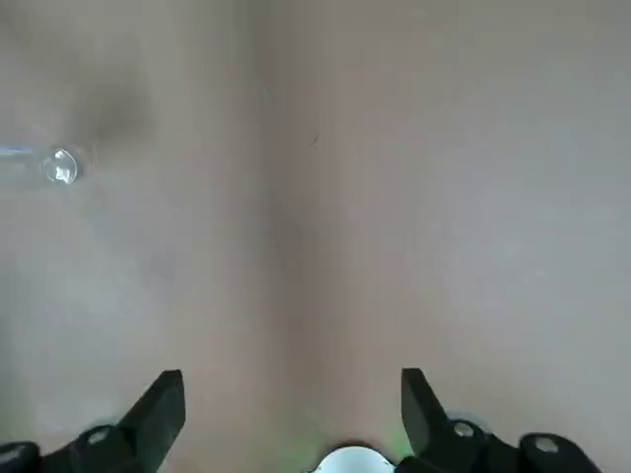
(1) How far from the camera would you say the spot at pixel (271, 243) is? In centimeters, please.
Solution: 63.1
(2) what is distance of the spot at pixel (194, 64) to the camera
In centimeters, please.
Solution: 57.2
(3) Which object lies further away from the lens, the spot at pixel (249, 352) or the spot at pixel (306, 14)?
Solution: spot at pixel (249, 352)
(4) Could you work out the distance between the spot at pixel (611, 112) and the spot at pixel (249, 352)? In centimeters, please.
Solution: 69.3
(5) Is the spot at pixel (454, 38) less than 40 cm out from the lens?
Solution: no
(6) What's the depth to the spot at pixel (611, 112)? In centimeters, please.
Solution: 56.9
